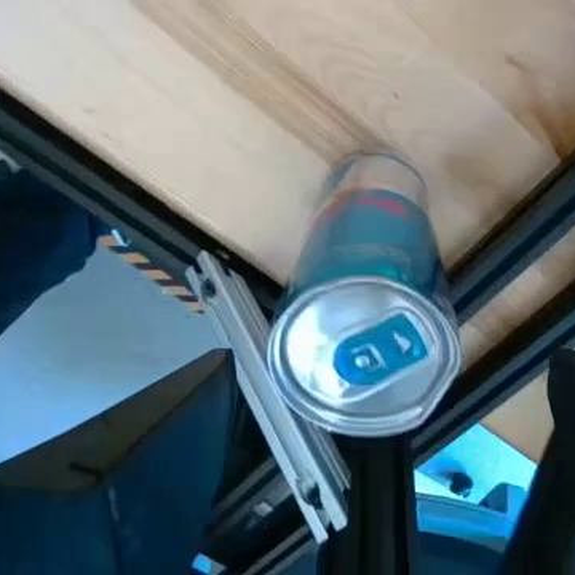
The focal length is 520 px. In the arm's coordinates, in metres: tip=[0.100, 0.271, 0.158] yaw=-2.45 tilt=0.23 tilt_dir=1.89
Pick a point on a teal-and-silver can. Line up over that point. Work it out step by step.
Teal-and-silver can: at (368, 326)
Going straight down, the gripper lands at: (401, 309)
Gap right in the image ≈ -0.008 m
Gap up in the image ≈ -0.005 m
Image right, in the arm's axes = (cos(yaw), sin(yaw)) = (cos(-2.45), sin(-2.45)) = (-0.770, -0.638)
Image up, in the arm's axes = (-sin(yaw), cos(yaw)) = (0.638, -0.770)
Move = gap right * image right + gap up * image up = -0.008 * (-0.770, -0.638) + (-0.005) * (0.638, -0.770) = (0.003, 0.009) m
New position = tip + move = (0.100, 0.271) + (0.003, 0.009) = (0.103, 0.280) m
Length of the move = sqrt(0.003^2 + 0.009^2) = 0.009 m
Lined up already (within 0.02 m)? 0.009 < 0.02, so yes
